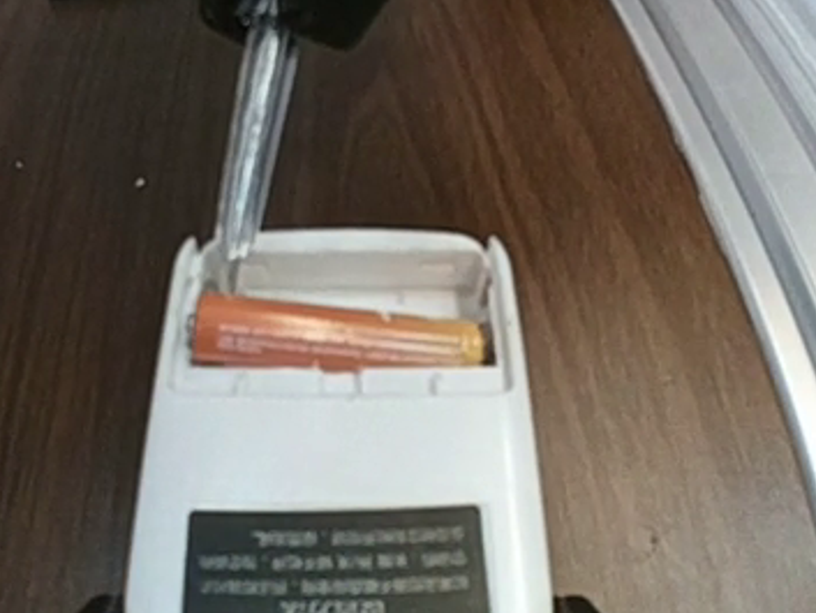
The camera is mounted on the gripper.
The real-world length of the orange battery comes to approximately 43 mm.
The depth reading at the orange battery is 112 mm.
